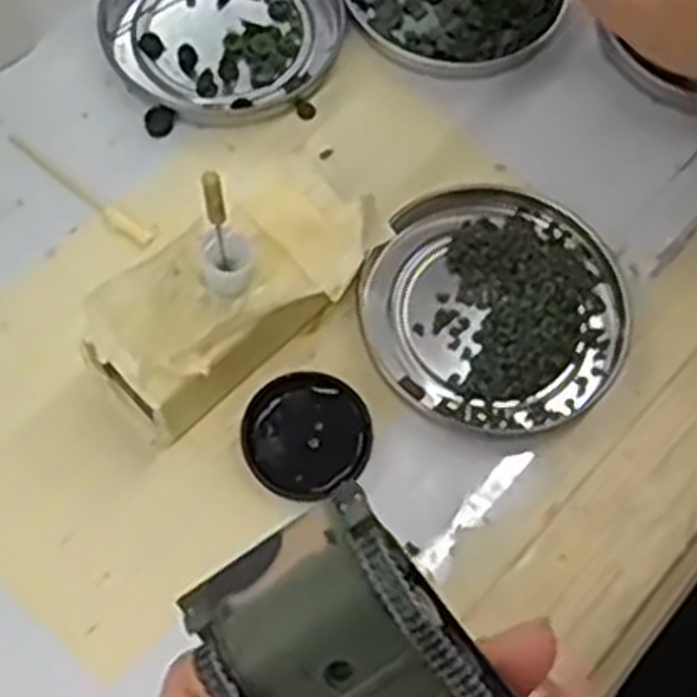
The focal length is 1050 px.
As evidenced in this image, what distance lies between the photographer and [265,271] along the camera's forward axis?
0.282m

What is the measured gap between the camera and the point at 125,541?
286 millimetres

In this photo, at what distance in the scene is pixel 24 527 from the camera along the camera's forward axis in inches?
11.29

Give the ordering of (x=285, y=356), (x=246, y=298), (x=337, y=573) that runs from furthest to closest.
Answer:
(x=285, y=356), (x=246, y=298), (x=337, y=573)

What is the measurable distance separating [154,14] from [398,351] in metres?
0.147

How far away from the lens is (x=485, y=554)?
0.290 m

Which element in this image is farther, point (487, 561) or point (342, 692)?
point (487, 561)

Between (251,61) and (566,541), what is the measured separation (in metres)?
0.183

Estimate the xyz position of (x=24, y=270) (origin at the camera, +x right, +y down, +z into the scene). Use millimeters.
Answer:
(-97, -24, 314)

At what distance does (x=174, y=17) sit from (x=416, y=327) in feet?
0.456

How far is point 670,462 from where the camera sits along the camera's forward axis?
0.304m

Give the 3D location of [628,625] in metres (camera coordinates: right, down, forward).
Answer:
(0.076, 0.075, 0.289)

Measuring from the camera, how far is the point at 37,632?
277mm

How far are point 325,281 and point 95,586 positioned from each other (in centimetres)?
10.1

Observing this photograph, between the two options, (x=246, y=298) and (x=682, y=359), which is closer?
(x=246, y=298)

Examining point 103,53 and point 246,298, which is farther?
point 103,53

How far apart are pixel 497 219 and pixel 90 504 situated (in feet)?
0.491

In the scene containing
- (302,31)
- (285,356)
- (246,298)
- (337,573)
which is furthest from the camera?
(302,31)

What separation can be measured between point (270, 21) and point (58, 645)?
0.209m

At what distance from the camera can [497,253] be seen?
0.322m

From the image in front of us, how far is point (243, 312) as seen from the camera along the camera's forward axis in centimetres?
27.5

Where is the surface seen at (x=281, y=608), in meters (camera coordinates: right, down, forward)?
(-0.012, 0.048, 0.197)

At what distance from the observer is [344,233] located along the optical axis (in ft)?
0.939
